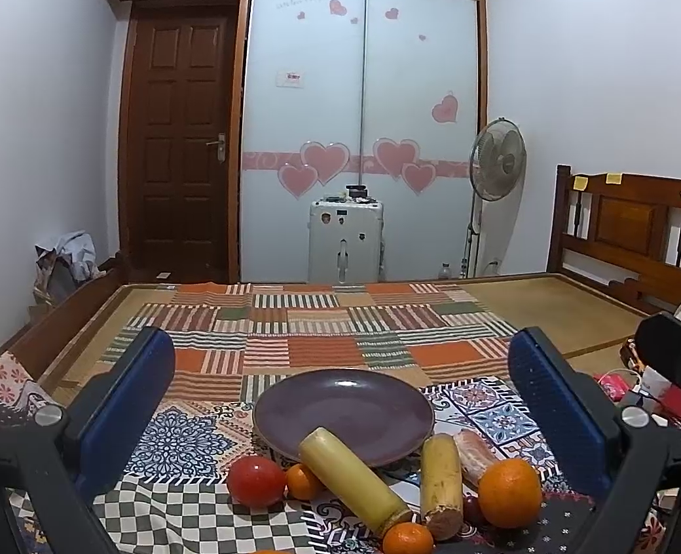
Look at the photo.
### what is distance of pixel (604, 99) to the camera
133.3 centimeters

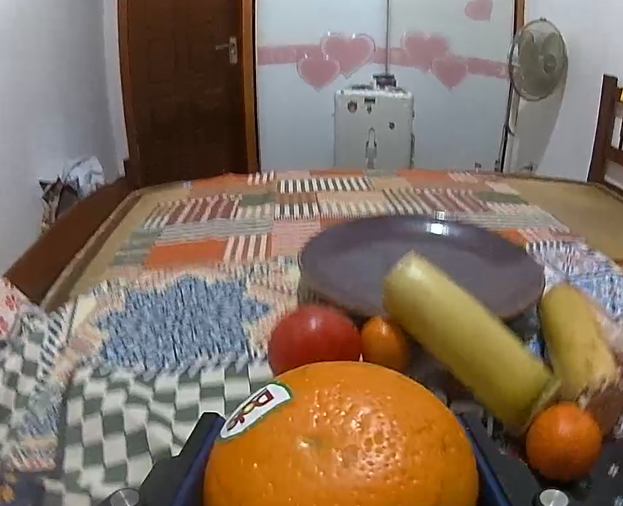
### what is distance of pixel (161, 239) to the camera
92.0 centimeters

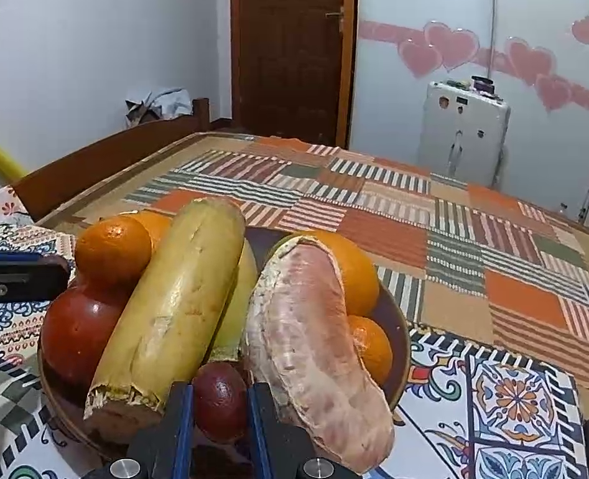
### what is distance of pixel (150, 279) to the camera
14.0 centimeters

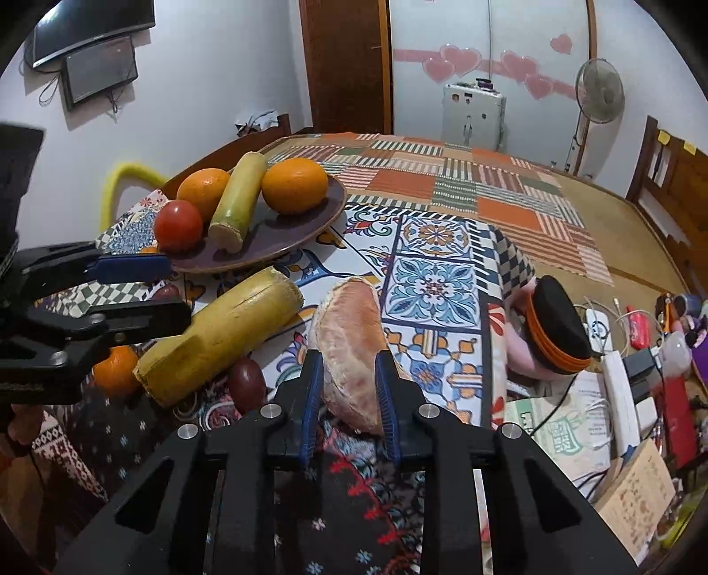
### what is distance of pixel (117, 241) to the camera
29.3 centimeters

